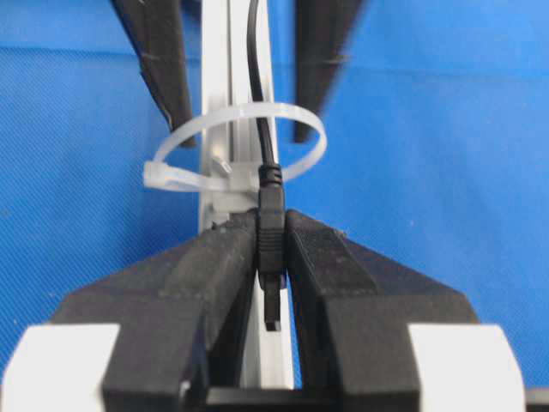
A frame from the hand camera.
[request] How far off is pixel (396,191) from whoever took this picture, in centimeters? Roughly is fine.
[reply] I'd estimate 24 centimeters.
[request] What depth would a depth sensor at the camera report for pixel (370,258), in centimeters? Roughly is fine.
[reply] Roughly 10 centimeters.
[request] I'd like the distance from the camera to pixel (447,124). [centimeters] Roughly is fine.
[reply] I'd estimate 26 centimeters.
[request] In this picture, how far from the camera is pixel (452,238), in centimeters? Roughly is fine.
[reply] It's 23 centimeters away.
